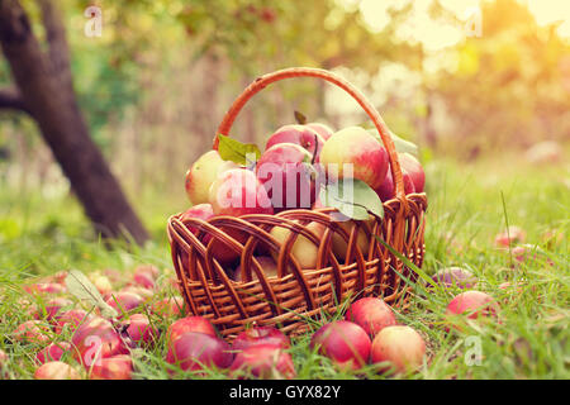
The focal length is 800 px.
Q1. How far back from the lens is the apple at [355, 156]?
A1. 937 mm or so.

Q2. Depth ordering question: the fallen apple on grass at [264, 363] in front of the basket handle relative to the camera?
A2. yes

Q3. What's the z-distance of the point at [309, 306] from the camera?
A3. 909 mm or so.

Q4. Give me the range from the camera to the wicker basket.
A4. 900 mm, roughly.

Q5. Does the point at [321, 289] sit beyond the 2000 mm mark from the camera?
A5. no

